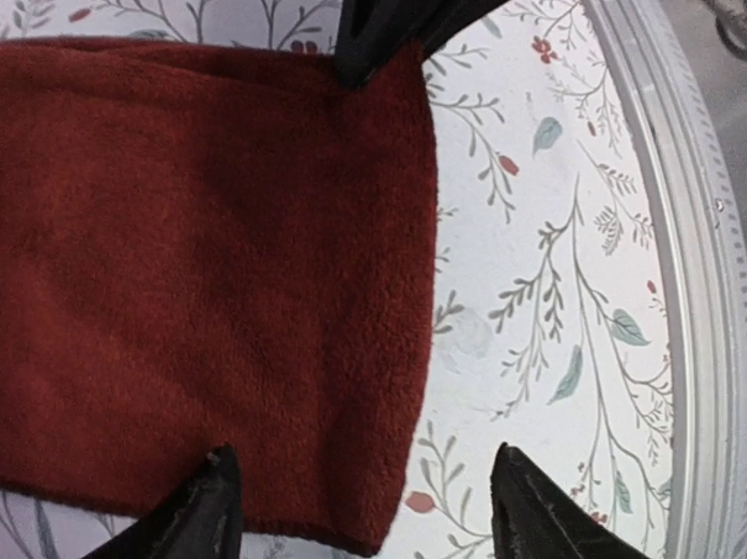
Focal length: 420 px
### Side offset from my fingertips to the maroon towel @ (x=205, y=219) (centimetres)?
left 5

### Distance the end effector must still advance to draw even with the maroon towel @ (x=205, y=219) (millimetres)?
47

